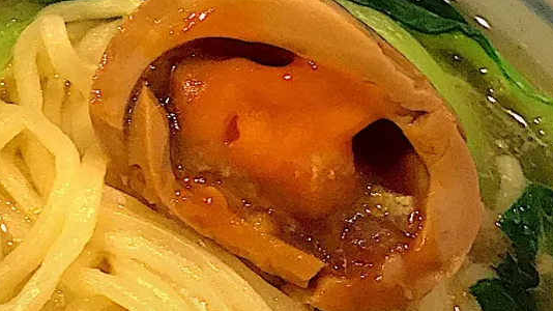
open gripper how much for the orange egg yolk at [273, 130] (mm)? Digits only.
24
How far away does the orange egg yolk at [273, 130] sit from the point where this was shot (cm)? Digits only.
20.8
